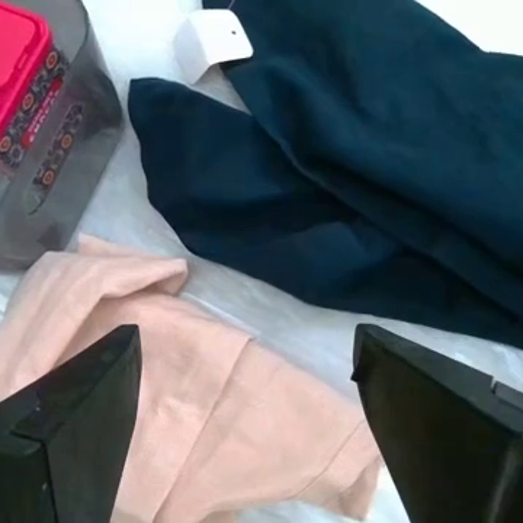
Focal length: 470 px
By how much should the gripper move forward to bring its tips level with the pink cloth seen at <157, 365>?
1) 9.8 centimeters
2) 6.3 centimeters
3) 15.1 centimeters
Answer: 1) 9.8 centimeters
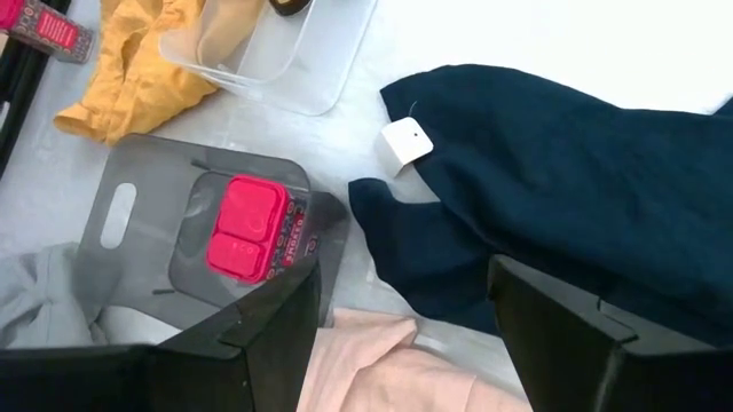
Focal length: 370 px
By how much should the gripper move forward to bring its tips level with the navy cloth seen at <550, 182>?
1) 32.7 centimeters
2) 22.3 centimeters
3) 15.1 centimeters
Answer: 3) 15.1 centimeters
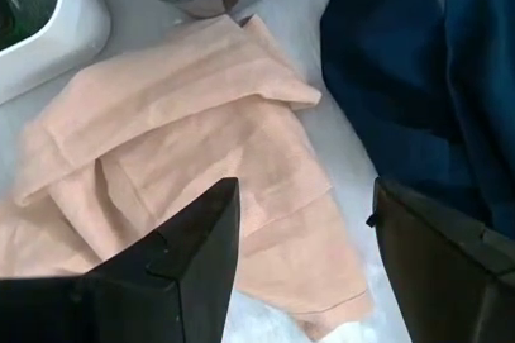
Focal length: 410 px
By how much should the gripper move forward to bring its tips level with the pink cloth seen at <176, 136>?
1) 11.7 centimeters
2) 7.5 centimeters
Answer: 1) 11.7 centimeters
